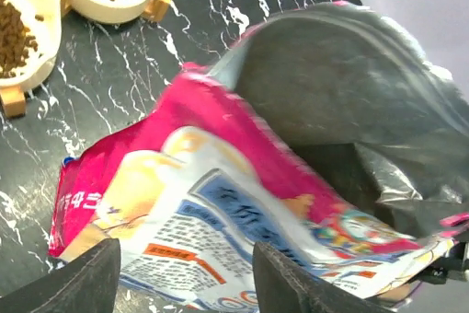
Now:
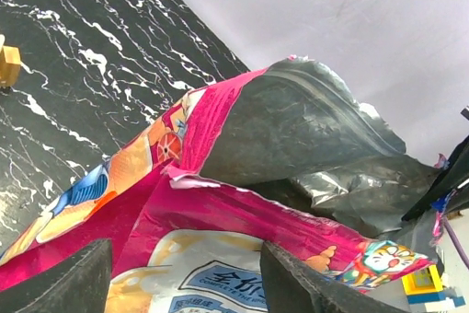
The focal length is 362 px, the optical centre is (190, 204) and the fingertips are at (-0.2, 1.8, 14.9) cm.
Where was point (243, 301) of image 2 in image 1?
[242, 229]
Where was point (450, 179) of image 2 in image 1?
out of view
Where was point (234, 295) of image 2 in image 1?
[235, 220]
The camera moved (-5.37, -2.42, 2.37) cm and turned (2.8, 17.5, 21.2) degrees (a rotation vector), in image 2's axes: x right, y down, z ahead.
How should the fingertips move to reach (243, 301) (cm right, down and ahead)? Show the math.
In image 1: (242, 229)
Lens distortion: small
With the camera's turn undone = (242, 229) rotated by (-2.8, -17.5, -21.2) degrees = (142, 246)
Disparity in x = 142 - 243 = -101 px
Pixels from centre = 142 - 190 = -48 px
Depth = (focal length × move right - pixels from centre × move ahead) / disparity = (362 × (-5.37) - (-48) × 2.37) / (-101) = (-1943.94 - (-113.76)) / (-101) = -1830.18 / (-101) = 18.1 cm
Right of the camera = (x - centre x) × depth / focal length = (243 - 190) × 18.1 / 362 = 2.7 cm
Down from the camera = (y - centre y) × depth / focal length = (301 - 204) × 18.1 / 362 = 4.9 cm
From the fingertips = (right, down, depth) - fingertips = (2.7, 4.9, 18.1) - (-0.2, 1.8, 14.9) = (2.9, 3.1, 3.2) cm
Is that point where the fingertips would close? no
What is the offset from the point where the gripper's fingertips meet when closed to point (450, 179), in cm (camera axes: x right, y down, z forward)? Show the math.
In image 1: out of view, so can't triangulate
Estimated depth ≈ 23.6 cm
Right of the camera ≈ 17.2 cm
Down from the camera ≈ -1.6 cm
From the fingertips = (right, down, depth) - fingertips = (17.2, -1.6, 23.6) - (-0.2, 1.8, 14.9) = (17.4, -3.4, 8.7) cm
Is that point where the fingertips would close? no
